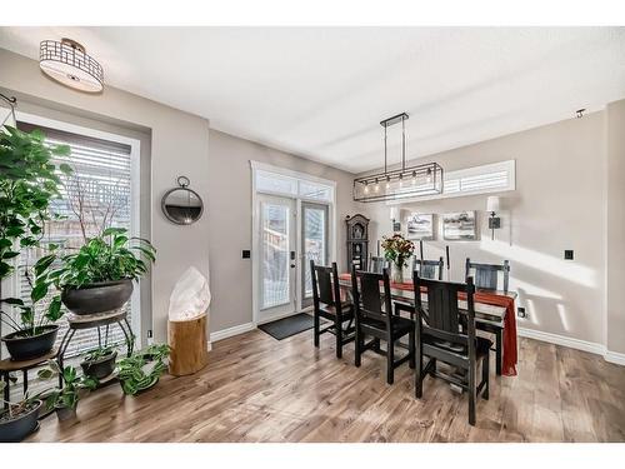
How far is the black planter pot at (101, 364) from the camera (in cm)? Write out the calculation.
Endpoints: (80, 365), (117, 353)
True size ≈ 33.3 cm
Apparent size = √((117 - 80)² + (365 - 353)²) = 39 px
Focal length ≈ 240 px
Distance from the camera = focal length × true size / apparent size = 240 × 33.3 / 39 = 204.9 cm
